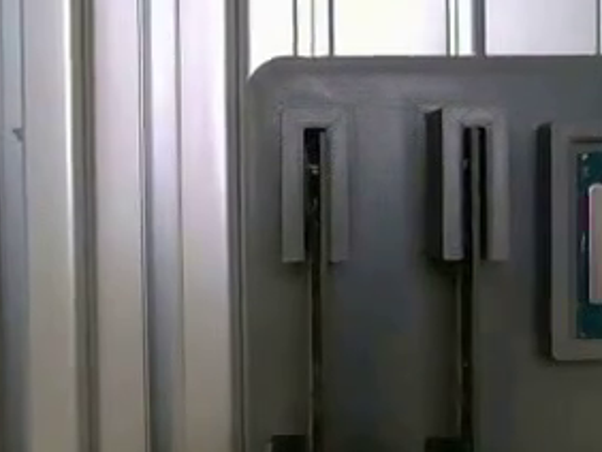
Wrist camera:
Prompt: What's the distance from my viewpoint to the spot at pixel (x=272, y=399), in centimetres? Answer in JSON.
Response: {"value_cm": 21.5}

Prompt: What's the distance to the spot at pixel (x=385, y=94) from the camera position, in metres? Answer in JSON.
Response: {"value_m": 0.212}

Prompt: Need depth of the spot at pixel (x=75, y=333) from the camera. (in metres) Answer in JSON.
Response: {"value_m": 0.223}

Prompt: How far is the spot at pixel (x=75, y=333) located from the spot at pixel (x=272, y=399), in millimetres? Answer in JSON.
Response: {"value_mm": 55}

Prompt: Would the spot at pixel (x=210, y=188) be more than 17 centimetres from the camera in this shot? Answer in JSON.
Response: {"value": true}

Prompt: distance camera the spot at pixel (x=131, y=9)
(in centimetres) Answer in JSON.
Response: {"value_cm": 22.1}

